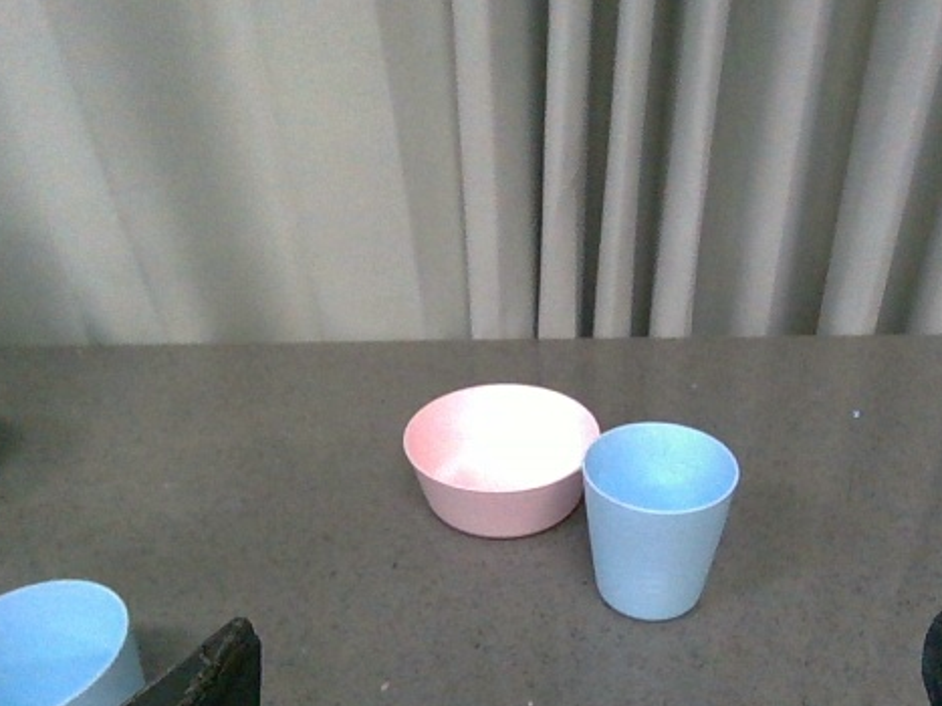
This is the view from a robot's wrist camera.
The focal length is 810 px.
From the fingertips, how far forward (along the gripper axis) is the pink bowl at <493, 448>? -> Around 0.401 metres to go.
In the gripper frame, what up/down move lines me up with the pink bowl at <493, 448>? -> Go 0.200 metres down.
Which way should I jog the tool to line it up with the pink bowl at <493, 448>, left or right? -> Left!
